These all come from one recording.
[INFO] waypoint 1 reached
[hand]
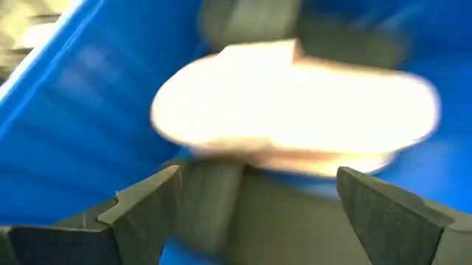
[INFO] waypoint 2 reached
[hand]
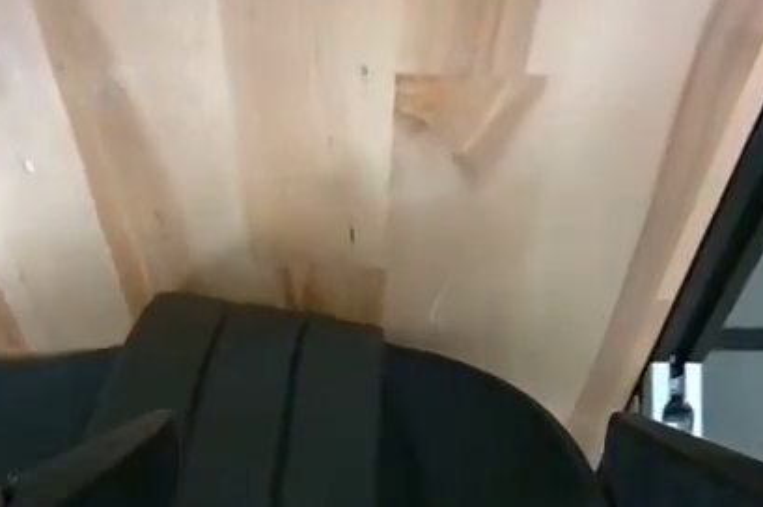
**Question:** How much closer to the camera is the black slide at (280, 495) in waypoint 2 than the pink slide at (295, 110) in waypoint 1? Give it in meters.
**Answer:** 0.063 m

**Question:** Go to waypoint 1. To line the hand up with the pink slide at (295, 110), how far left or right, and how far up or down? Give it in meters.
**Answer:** 0.041 m to the right, 0.002 m up

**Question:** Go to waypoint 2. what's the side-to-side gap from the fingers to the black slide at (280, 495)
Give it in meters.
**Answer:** 0.025 m to the left

